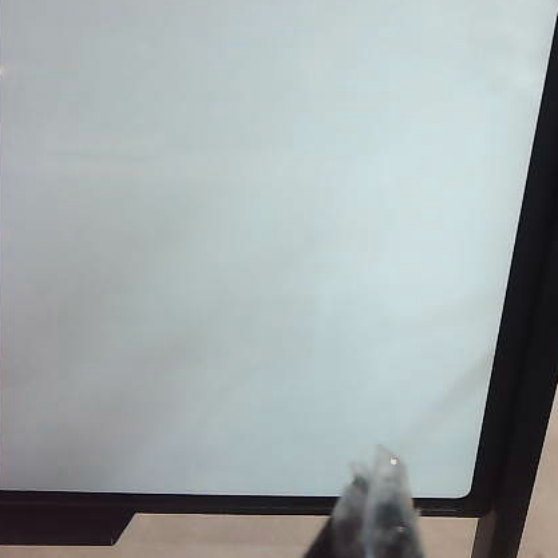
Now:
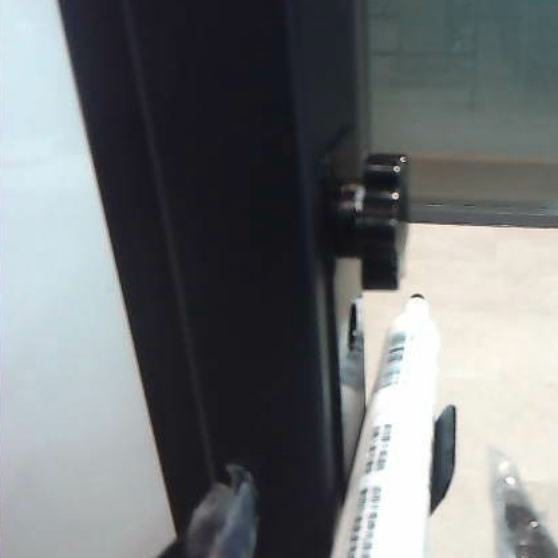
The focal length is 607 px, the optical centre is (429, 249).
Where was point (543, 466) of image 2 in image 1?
hidden
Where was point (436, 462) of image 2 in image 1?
out of view
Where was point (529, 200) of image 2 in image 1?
hidden
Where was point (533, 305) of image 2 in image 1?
hidden
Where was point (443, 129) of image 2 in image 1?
hidden
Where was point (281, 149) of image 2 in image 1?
out of view
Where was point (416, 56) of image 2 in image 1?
hidden
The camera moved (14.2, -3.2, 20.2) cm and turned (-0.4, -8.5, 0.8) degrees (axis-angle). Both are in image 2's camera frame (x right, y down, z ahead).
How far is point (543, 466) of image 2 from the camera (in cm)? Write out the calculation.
Same point in image 1: hidden, so can't triangulate
Depth by eye ≈ 121.0 cm
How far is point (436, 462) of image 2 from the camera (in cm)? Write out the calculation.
Same point in image 1: out of view, so can't triangulate
Depth by eye ≈ 11.5 cm
